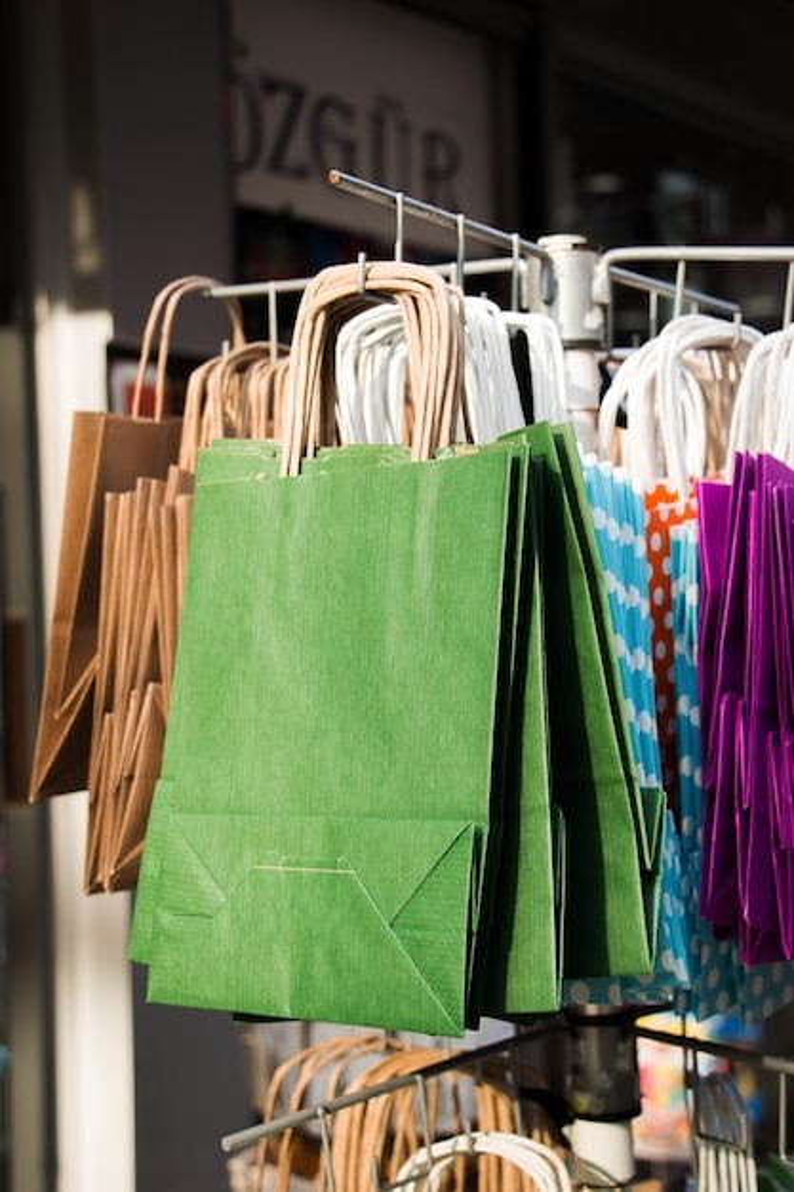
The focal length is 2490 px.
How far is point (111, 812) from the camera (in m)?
1.225
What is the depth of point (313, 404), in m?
1.089
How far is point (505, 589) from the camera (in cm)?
100.9
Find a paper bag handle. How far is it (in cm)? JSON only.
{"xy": [421, 345], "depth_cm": 106.7}
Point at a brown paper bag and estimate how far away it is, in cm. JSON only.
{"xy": [147, 636], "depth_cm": 122.3}
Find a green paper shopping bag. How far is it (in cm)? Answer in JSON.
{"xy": [337, 718], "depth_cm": 103.5}
